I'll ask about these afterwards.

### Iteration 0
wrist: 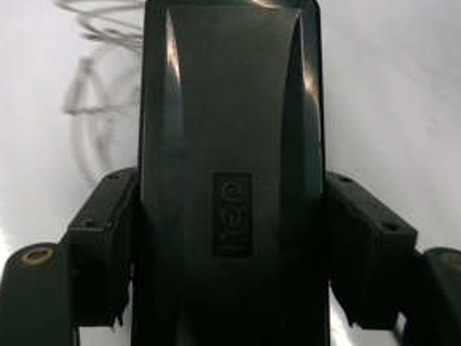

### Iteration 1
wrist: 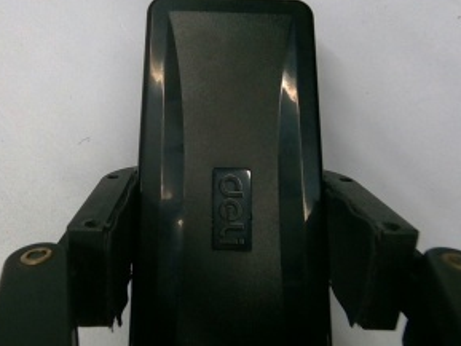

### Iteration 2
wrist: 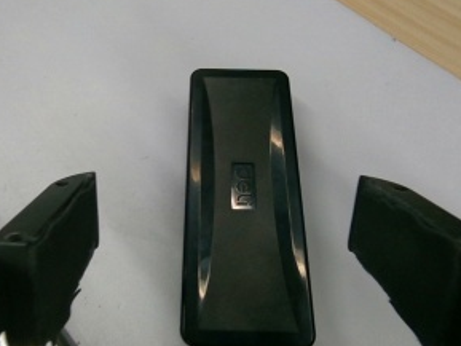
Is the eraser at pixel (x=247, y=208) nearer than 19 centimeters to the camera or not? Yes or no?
yes
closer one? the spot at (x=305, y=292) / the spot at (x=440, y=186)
the spot at (x=305, y=292)
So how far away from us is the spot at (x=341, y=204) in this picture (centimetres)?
18.1 centimeters
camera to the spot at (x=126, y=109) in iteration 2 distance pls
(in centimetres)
19.0 centimeters
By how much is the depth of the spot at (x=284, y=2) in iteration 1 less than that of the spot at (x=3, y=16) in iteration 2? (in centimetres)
12.2 centimeters
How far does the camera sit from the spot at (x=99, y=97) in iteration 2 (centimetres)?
19.2 centimeters
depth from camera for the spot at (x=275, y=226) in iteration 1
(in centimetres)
7.8 centimeters
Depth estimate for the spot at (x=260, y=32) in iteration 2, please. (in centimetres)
22.1 centimeters
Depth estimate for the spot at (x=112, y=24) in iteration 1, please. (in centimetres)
12.7 centimeters
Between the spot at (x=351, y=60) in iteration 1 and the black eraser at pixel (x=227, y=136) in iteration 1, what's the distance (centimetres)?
7.9 centimeters
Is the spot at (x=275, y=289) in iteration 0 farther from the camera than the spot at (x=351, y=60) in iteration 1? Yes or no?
no
